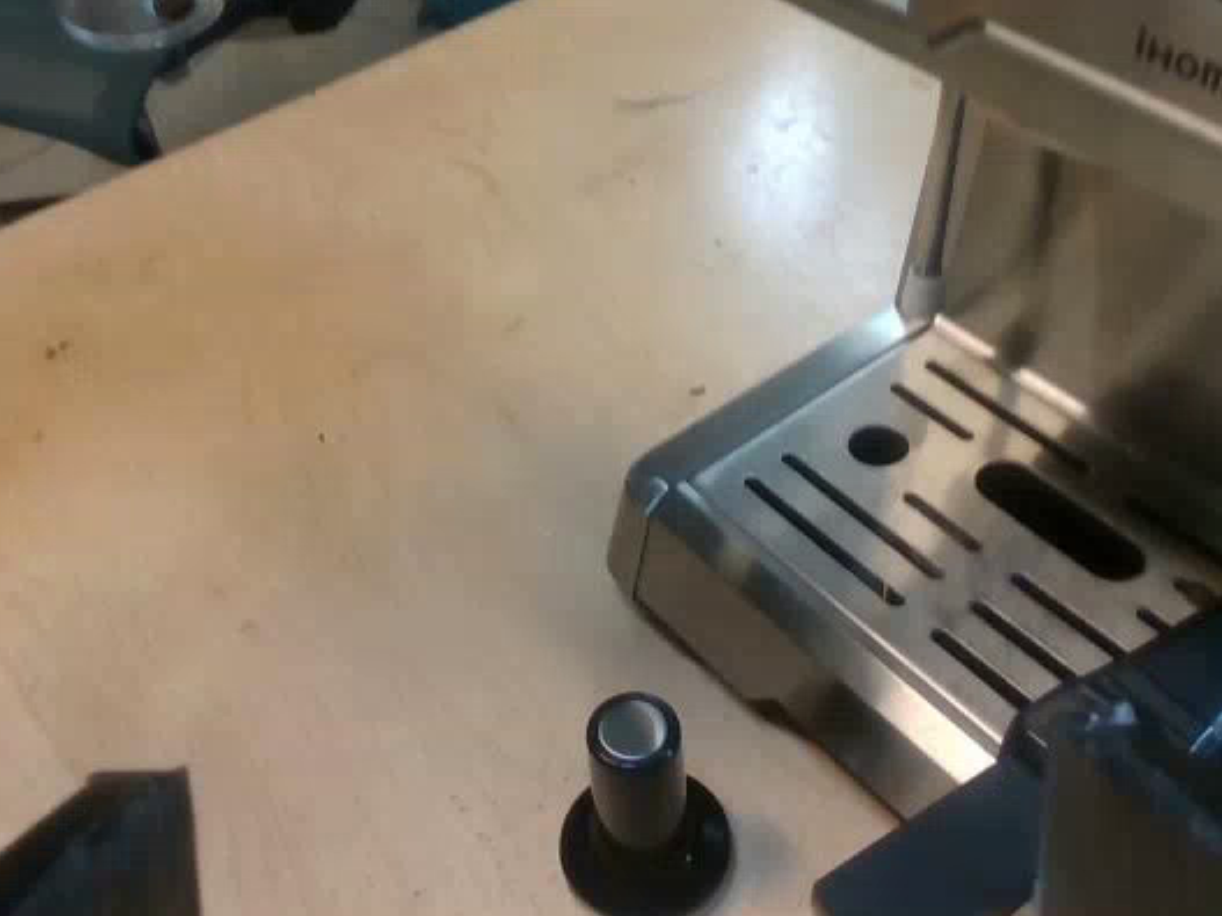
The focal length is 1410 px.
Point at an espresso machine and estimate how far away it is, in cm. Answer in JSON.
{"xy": [1030, 464], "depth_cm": 43.4}
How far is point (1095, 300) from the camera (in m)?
0.420
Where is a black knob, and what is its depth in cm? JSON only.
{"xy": [645, 840], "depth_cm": 38.9}
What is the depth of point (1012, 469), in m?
0.434
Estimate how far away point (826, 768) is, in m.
0.432
